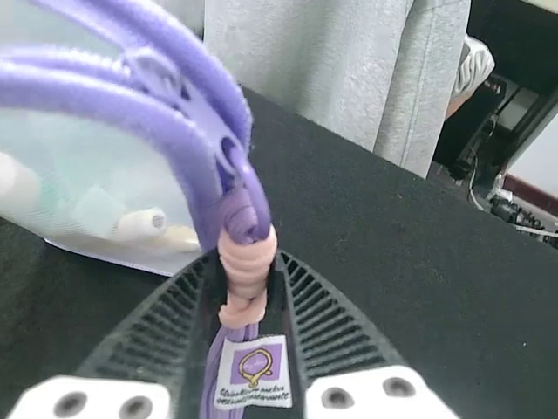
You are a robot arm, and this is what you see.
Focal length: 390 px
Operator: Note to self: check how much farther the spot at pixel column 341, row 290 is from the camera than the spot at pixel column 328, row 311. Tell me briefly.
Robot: About 17.4 centimetres further away.
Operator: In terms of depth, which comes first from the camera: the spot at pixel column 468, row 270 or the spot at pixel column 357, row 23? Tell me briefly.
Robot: The spot at pixel column 468, row 270.
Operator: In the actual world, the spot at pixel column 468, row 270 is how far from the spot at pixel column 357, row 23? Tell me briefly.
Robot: Around 32.1 centimetres, point to point.
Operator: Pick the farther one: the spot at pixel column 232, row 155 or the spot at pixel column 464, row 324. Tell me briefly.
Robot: The spot at pixel column 464, row 324, by depth.
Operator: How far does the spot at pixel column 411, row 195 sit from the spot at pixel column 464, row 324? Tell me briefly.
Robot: Estimated: 12.1 centimetres.
